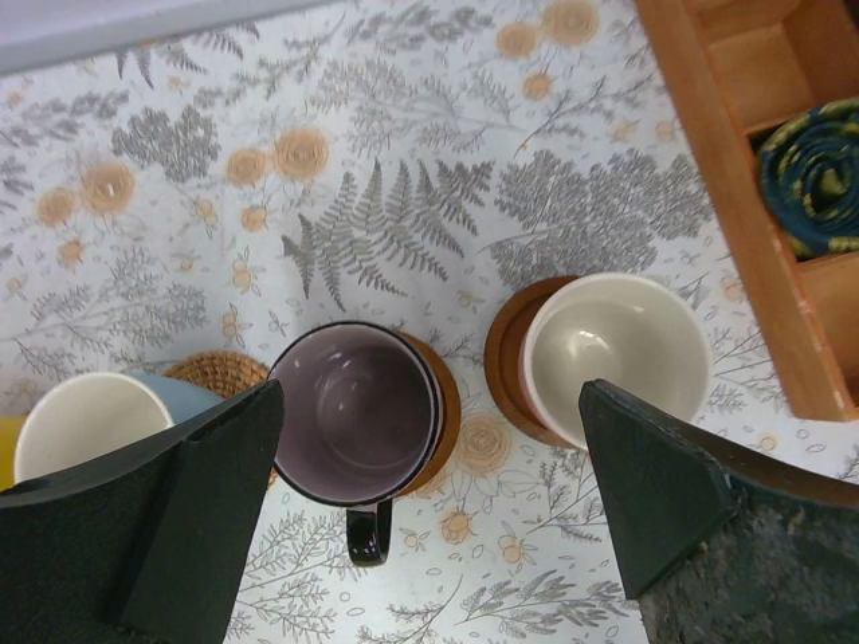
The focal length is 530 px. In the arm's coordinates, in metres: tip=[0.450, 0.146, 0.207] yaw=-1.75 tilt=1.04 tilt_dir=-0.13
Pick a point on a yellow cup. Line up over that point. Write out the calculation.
Yellow cup: pixel (10, 423)
Where the gripper would land: (460, 405)
Error right in the picture ~ -0.267 m
Error up in the picture ~ -0.013 m
Picture right, in the arm's axes = (cos(yaw), sin(yaw)) = (cos(-1.75), sin(-1.75)) = (-0.178, -0.984)
Picture up, in the arm's axes = (-sin(yaw), cos(yaw)) = (0.984, -0.178)
Move = error right * picture right + error up * picture up = -0.267 * (-0.178, -0.984) + (-0.013) * (0.984, -0.178) = (0.035, 0.265) m
Target = tip + move = (0.450, 0.146) + (0.035, 0.265) = (0.485, 0.411) m
Distance to move = sqrt(0.035**2 + 0.265**2) = 0.267 m
Already lined up (within 0.02 m)? 0.267 >= 0.02, so no
